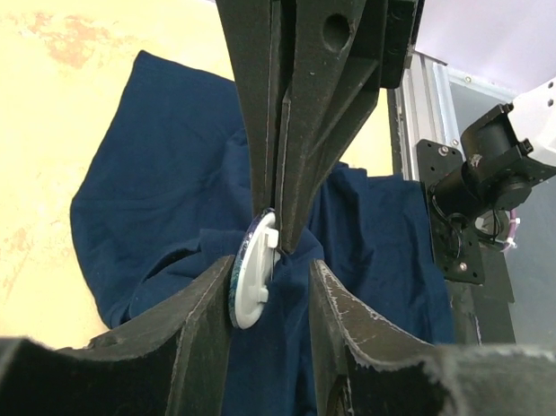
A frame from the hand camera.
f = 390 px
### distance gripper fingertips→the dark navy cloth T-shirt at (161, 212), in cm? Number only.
24.8

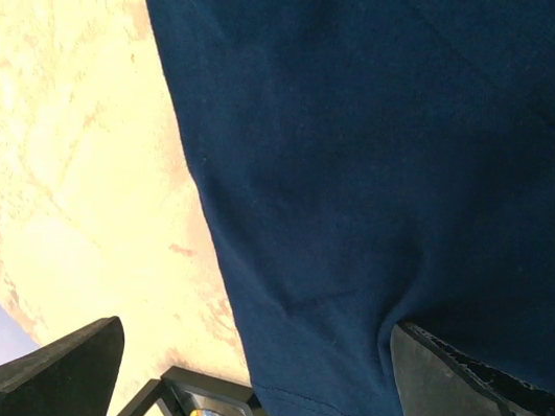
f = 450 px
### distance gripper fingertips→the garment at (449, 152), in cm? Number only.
8.0

